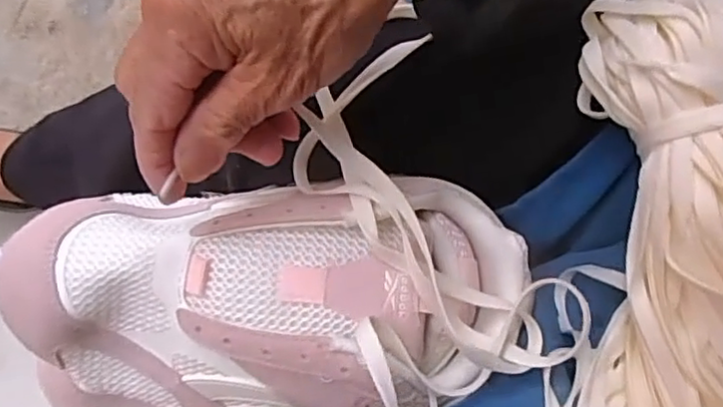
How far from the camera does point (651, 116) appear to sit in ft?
0.88

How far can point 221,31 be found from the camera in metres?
0.21

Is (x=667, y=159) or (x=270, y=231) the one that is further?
(x=270, y=231)

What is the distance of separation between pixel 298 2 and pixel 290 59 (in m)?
0.02

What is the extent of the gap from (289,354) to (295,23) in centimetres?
14.1

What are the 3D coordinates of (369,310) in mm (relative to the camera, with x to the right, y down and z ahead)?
(3, 47, 286)

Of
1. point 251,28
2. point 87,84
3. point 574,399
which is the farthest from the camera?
point 87,84

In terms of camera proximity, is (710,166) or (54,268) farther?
(54,268)

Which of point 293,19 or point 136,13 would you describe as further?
point 136,13

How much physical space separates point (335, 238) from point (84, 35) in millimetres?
578

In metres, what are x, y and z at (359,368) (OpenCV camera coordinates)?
(-0.001, 0.069, 0.274)

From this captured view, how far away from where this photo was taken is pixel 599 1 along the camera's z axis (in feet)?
0.95

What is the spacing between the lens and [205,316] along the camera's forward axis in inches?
11.25

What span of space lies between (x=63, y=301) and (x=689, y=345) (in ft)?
0.86

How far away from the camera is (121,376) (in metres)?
0.31

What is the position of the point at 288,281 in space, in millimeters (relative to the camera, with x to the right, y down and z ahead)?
(-32, 34, 286)

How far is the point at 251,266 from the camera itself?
0.29m

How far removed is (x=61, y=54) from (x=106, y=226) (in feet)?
1.73

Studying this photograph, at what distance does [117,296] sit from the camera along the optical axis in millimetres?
292

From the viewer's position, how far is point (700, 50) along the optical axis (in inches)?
10.05

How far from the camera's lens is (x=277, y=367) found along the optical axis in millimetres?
281

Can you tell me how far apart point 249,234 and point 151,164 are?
65mm

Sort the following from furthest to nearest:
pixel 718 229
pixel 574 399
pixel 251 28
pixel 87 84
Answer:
pixel 87 84
pixel 574 399
pixel 718 229
pixel 251 28
